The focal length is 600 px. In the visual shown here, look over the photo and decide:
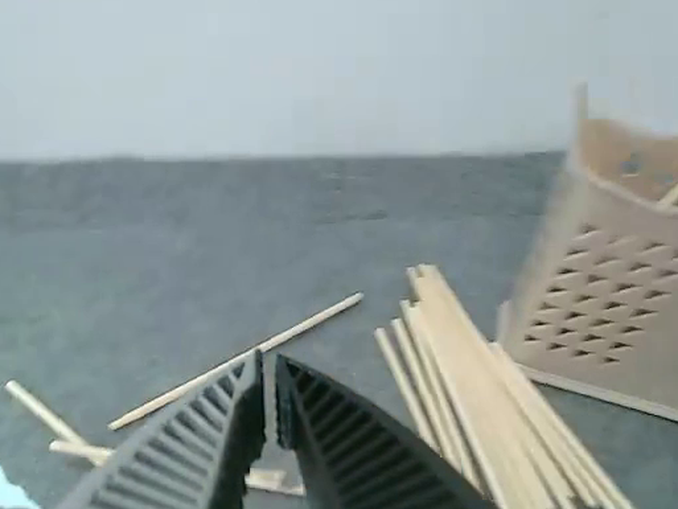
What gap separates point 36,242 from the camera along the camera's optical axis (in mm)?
449

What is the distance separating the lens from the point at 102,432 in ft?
1.119

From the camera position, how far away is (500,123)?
586mm

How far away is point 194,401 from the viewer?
10.6 cm

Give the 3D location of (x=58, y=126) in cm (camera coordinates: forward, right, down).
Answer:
(53.0, -25.2, -11.5)

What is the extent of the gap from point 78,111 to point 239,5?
17.2 centimetres

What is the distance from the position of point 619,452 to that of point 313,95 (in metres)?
0.369

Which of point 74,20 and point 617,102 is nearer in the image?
point 74,20

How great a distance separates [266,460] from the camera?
340 millimetres

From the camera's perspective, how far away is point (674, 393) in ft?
1.236

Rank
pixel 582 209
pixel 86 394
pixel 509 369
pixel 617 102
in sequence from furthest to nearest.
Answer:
pixel 617 102 > pixel 509 369 > pixel 86 394 > pixel 582 209

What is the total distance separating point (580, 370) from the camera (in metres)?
0.389

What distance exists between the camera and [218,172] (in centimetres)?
53.9

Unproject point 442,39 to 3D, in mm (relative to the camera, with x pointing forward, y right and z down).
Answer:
(522, 88, -185)

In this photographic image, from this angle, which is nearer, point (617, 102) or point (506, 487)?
point (506, 487)

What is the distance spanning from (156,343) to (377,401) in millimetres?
151

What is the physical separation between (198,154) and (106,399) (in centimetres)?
27.8

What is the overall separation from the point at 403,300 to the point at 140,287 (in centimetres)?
19.3

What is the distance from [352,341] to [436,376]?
6.1 cm

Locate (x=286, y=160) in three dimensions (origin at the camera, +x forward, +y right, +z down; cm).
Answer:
(56.3, -5.0, -8.9)

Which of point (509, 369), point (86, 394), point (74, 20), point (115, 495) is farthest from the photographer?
point (74, 20)

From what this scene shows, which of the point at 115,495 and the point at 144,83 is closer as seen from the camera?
the point at 115,495

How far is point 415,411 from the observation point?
0.372 metres
